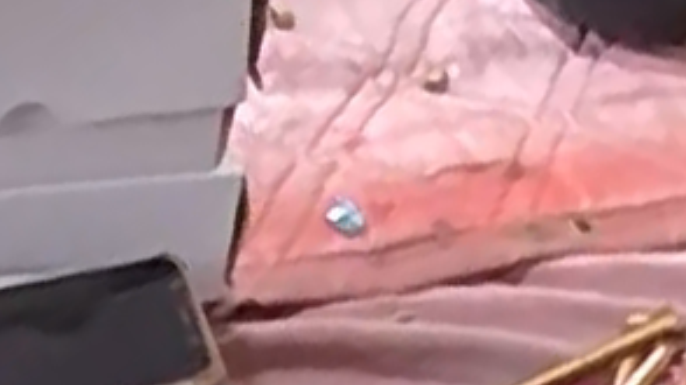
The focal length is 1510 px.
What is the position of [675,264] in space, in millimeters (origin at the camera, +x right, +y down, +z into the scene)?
(171, 37, 803)

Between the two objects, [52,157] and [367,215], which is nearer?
[52,157]

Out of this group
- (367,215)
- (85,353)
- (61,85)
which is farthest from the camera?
(367,215)

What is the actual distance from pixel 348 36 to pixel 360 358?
26.5cm

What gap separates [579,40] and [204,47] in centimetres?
45.4

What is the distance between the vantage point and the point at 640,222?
2.710 feet

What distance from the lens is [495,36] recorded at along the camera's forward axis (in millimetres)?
939

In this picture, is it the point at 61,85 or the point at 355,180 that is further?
the point at 355,180

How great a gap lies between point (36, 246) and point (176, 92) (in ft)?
0.258

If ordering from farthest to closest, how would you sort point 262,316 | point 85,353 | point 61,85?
point 262,316 → point 85,353 → point 61,85

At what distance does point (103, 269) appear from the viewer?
0.556 metres

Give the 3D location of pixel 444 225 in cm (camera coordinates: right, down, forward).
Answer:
(5.1, 1.6, 77.5)

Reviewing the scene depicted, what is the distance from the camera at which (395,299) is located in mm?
735

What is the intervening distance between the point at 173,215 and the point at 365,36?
0.354 metres

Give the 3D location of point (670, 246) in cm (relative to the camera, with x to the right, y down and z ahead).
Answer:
(17.3, 2.8, 82.1)

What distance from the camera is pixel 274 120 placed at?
82.1 cm

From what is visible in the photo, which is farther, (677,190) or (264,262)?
(677,190)

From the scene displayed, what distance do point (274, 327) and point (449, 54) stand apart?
0.918ft

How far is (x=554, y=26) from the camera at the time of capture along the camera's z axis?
3.170 ft

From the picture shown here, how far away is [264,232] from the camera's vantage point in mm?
746

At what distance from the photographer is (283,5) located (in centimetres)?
91.5

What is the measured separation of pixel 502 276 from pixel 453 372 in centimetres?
8.0

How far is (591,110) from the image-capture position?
0.879 m
